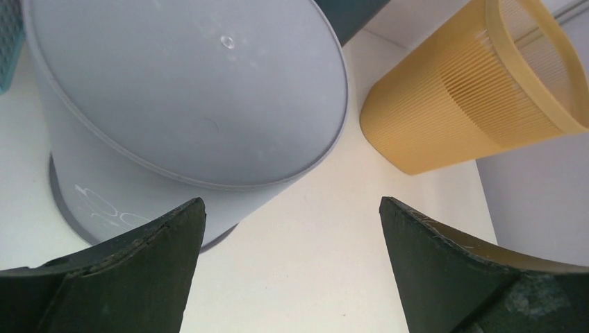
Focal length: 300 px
fingertips—the yellow bin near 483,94 distance? (Unit: centimetres) Tell me briefly. -> Around 40.8 cm, I'd say.
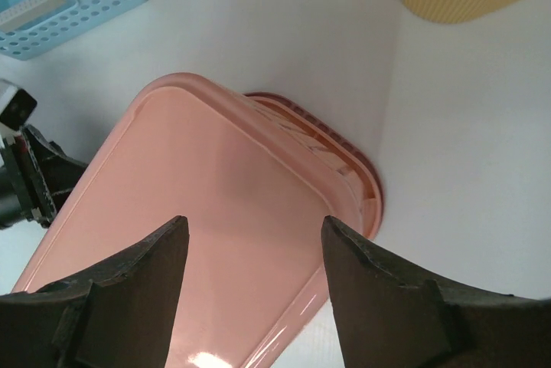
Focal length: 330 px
fingertips—the blue basket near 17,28 distance? (Unit: centimetres) Tell me briefly. -> Around 37.7 cm, I'd say.
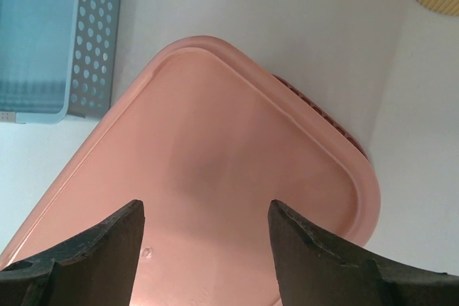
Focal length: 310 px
fingertips—the blue basket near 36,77 distance? (Unit: centimetres) Tell me briefly. -> Around 37.6 cm, I'd say.
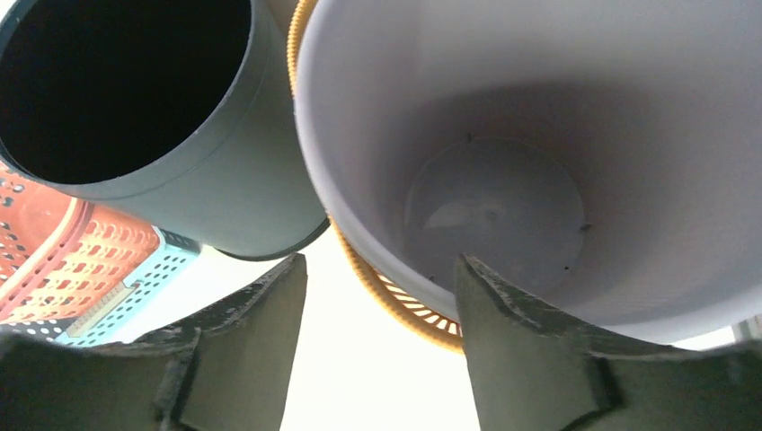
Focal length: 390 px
fingertips—the blue basket near 178,250 distance? (Unit: centimetres) Tell me briefly. -> Around 39.9 cm, I'd say.
